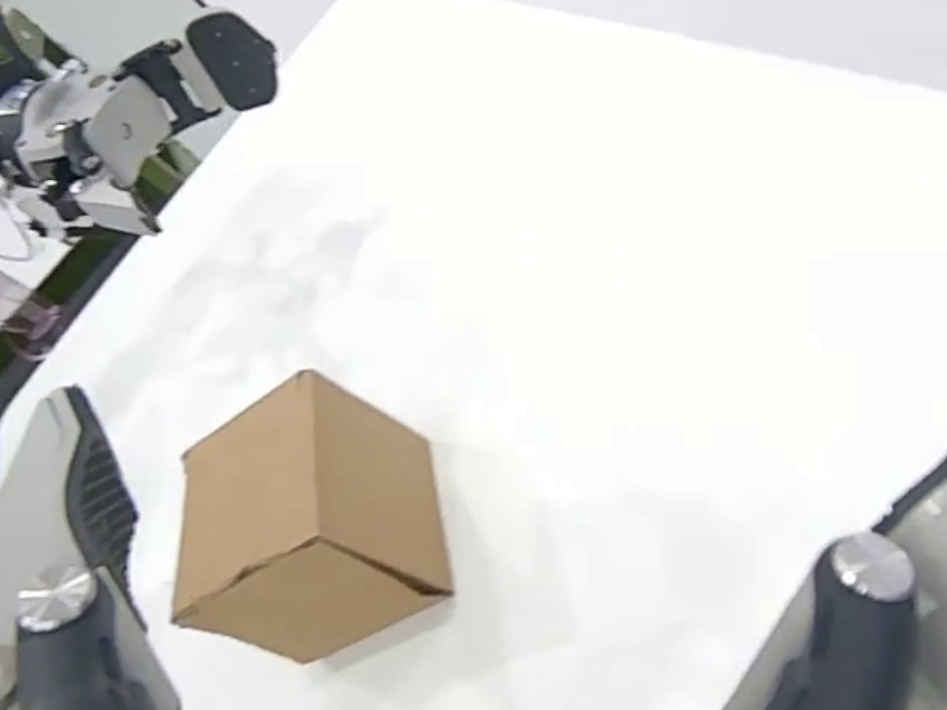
1. Ignore everything else; how wide is the carton, in centimeters?
about 11.0 cm
